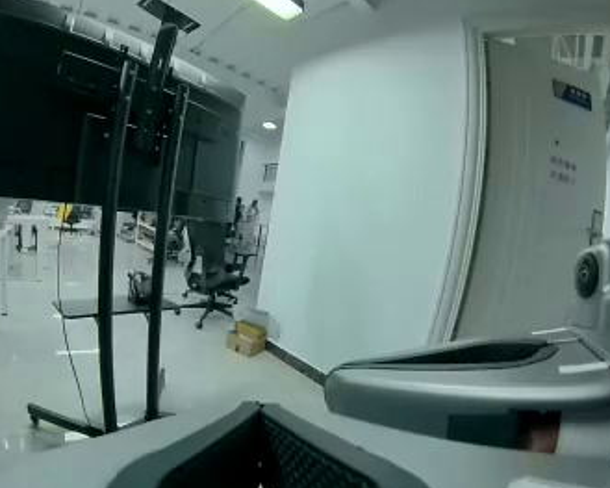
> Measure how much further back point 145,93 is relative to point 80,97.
0.16 meters.
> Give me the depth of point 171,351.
1.78 meters.
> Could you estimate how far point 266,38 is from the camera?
2.42 meters.
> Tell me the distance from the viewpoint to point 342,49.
1.91 meters.
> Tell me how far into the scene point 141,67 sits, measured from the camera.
0.82 meters.
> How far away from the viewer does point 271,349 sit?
2.12 meters.
